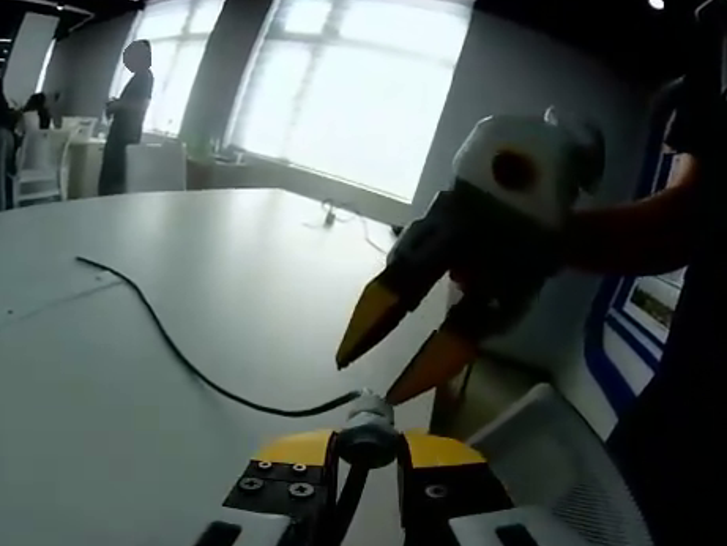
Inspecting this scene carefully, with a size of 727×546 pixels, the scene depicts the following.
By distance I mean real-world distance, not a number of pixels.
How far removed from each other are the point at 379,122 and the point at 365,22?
93.7 centimetres

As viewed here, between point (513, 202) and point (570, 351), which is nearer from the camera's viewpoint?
point (513, 202)

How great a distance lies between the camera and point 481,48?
1881 mm

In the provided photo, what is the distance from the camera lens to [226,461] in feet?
0.894

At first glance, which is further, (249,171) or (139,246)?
(249,171)

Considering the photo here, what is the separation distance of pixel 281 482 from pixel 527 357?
2.641 meters

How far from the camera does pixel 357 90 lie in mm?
2317

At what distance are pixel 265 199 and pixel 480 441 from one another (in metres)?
1.549

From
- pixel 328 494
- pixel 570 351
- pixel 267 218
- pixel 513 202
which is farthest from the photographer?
pixel 570 351

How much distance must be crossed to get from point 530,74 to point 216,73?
9.007 ft

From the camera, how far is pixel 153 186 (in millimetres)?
1503

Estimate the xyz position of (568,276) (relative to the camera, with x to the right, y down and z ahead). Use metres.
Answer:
(1.462, 0.019, 2.061)

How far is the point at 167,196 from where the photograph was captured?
115.0cm

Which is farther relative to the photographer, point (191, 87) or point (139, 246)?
point (191, 87)

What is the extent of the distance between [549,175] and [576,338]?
240.5 cm

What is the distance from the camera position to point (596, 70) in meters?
1.636

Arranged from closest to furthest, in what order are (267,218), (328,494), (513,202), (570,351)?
1. (328,494)
2. (513,202)
3. (267,218)
4. (570,351)

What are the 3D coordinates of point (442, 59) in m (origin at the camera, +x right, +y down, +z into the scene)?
(0.579, -1.593, 2.062)

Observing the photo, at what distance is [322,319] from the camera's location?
2.059ft

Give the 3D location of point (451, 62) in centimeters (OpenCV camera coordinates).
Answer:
(64.5, -156.0, 204.7)

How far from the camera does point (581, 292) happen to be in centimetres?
204.3

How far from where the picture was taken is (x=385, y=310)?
174 mm

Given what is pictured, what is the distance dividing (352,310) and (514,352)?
2.075m
